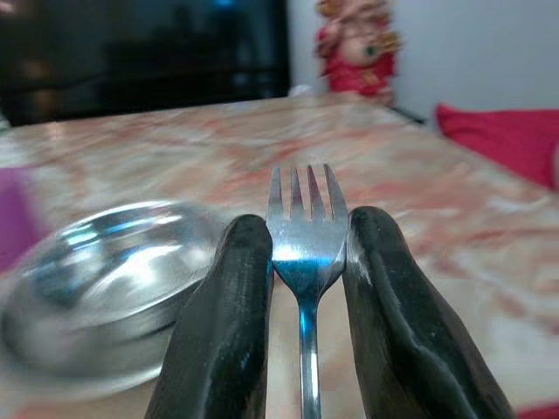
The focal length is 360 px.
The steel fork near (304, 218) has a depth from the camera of 110 mm.
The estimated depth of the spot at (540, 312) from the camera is 250 mm.
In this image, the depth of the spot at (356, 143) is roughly 589 mm.
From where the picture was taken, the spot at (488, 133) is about 854 mm away.
